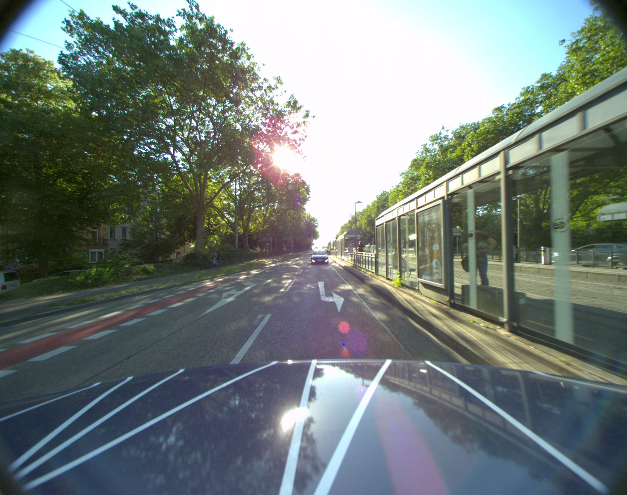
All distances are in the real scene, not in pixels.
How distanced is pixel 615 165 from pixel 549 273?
10818 mm

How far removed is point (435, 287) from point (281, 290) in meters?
5.85

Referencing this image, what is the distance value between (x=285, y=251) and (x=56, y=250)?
51.3 meters

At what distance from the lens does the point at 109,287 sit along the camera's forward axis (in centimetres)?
1061

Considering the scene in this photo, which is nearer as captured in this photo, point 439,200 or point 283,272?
point 439,200

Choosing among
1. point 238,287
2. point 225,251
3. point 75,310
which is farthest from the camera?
point 225,251

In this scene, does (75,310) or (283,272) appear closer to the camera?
(75,310)

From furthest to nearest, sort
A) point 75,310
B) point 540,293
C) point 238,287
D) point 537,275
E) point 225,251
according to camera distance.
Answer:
point 225,251 → point 537,275 → point 238,287 → point 540,293 → point 75,310

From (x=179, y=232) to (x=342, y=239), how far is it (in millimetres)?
28819

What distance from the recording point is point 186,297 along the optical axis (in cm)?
845

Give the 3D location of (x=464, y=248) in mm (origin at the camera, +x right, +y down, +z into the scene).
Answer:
(3490, -28, 5148)

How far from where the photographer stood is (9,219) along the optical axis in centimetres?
1487

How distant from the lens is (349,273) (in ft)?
43.9

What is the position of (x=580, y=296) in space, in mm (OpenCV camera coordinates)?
(8346, 1464, 6925)

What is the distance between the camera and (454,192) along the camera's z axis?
4.16 metres

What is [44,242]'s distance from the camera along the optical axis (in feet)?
54.9

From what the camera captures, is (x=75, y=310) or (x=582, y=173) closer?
(x=582, y=173)

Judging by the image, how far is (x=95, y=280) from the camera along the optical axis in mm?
10149

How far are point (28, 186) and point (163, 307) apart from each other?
1594 centimetres

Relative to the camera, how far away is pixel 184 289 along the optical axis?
416 inches

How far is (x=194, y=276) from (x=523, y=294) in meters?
15.9

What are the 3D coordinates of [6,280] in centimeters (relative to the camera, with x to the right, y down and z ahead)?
(-1978, 199, 1414)

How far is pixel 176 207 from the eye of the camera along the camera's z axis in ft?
88.1
